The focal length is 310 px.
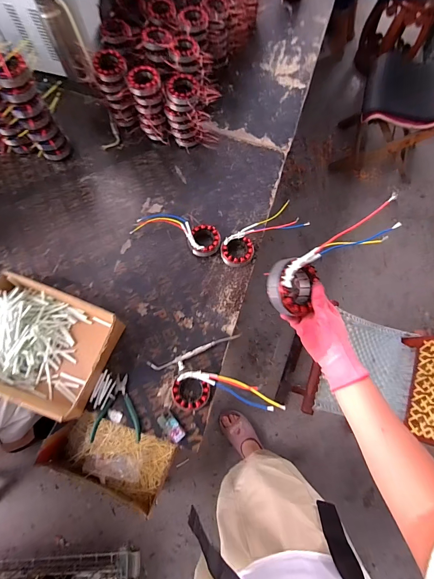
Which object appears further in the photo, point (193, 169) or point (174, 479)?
point (174, 479)

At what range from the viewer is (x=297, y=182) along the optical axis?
1.586m

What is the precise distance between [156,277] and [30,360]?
1.173 ft

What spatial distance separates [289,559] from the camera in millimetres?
435

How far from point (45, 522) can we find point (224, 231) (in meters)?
1.229

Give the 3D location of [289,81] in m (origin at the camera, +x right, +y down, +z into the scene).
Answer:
(0.254, -0.733, 1.074)

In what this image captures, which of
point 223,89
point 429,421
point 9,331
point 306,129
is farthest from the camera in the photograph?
point 306,129

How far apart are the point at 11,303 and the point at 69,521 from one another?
90.2 cm

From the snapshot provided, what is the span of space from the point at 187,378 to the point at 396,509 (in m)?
0.455

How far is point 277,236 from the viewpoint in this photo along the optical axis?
1.438 m

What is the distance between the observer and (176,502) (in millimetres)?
1139

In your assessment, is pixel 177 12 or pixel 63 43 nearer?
pixel 63 43

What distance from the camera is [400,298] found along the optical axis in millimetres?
1399

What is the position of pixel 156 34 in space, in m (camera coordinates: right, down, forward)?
(-0.177, -0.741, 0.888)

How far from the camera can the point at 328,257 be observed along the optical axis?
4.712ft

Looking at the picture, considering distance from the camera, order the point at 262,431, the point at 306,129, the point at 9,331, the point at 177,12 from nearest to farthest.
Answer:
the point at 9,331, the point at 177,12, the point at 262,431, the point at 306,129

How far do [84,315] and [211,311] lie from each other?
12.92 inches

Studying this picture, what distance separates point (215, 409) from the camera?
4.048 ft

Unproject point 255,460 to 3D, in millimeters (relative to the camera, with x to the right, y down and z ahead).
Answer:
(104, 460, 822)

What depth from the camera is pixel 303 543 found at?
18.68 inches

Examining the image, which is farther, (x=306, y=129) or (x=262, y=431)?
(x=306, y=129)

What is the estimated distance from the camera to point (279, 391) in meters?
1.254

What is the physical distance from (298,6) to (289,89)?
1.621 ft
